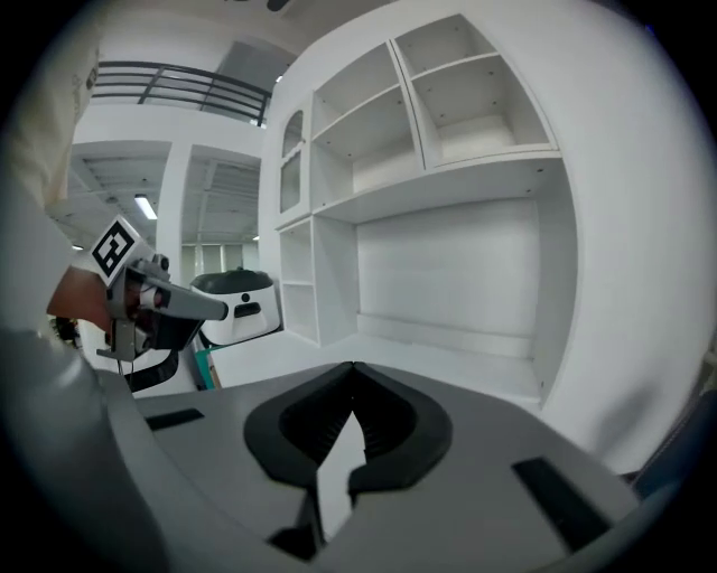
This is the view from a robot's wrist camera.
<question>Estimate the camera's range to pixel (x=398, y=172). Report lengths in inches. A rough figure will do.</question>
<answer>24</answer>
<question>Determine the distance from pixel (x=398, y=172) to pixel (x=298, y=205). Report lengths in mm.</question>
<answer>425</answer>
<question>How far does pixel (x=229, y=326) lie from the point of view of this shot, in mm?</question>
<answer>828</answer>
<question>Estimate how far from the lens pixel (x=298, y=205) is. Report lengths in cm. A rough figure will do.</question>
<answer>63</answer>
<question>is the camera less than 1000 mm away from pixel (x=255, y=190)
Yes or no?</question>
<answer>no</answer>
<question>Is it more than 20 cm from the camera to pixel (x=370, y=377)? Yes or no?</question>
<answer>no</answer>
